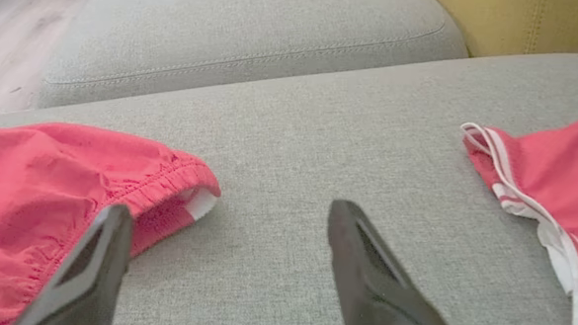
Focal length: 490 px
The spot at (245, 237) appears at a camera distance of 26 cm.
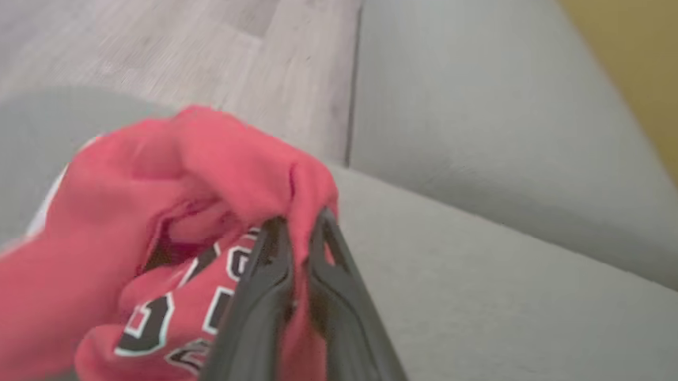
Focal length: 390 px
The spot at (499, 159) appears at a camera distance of 56 cm.
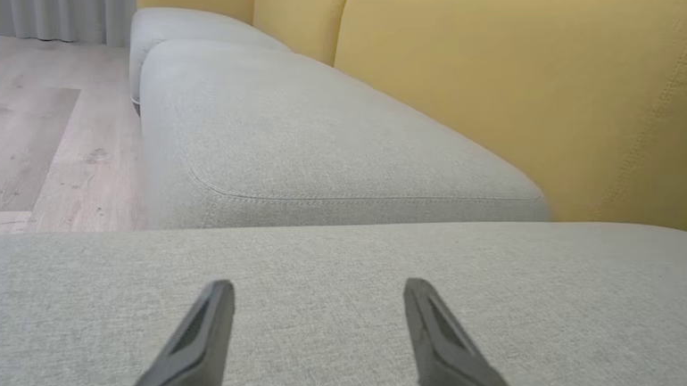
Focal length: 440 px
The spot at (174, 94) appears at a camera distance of 80 cm.
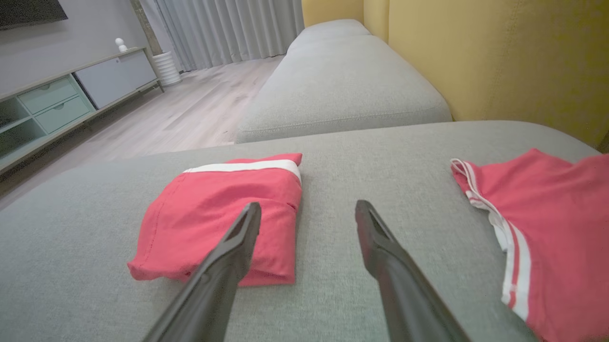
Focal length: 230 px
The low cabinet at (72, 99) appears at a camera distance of 174 cm.
